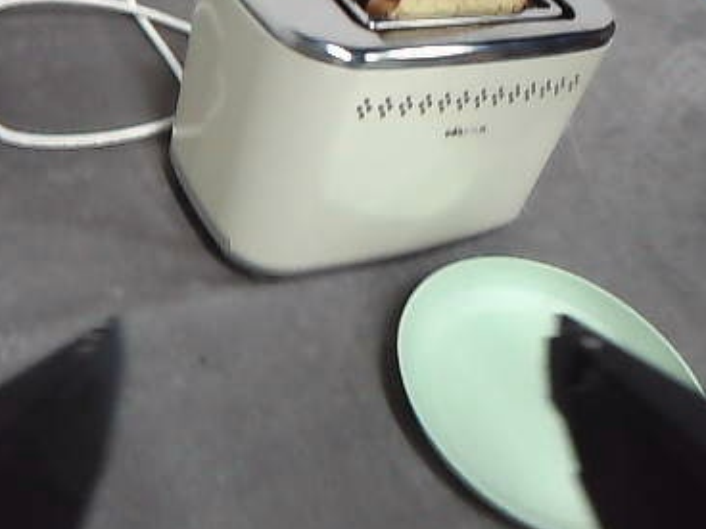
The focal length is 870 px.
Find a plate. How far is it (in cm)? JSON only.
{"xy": [480, 322], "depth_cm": 55.5}
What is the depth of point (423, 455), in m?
0.477
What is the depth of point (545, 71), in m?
0.506
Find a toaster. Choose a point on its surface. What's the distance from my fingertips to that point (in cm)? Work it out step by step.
Where the fingertips would meet: at (337, 344), depth ≈ 13.3 cm
Toaster: at (344, 138), depth ≈ 46.4 cm
Ahead = object depth − fingertip depth = 46.4 − 13.3 = 33.1 cm
Right of the fingertips ≈ 0.3 cm
Down from the fingertips ≈ -4.3 cm
Straight-line distance = √(ahead² + right² + down²) = √(33.1² + 0.3² + (-4.3)²) = 33.4 cm
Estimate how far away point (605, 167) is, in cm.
75.2
